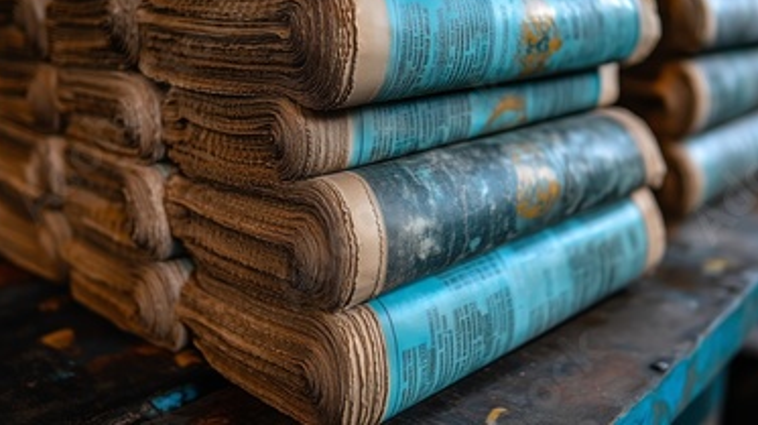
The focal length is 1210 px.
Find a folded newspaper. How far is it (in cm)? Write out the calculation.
Position in the image: (383, 25)
Endpoints: (143, 29), (655, 17)
Size in pixels = sqrt((655 - 143)^2 + (29 - 17)^2) = 512 px
True size ≈ 39.5 cm
Distance = focal length * true size / size in pixels = 1210 * 39.5 / 512 = 93.3 cm
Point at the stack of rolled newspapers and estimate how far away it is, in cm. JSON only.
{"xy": [112, 157], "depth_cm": 108.8}
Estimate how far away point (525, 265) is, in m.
1.055
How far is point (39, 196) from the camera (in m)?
1.210
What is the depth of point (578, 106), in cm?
119.3
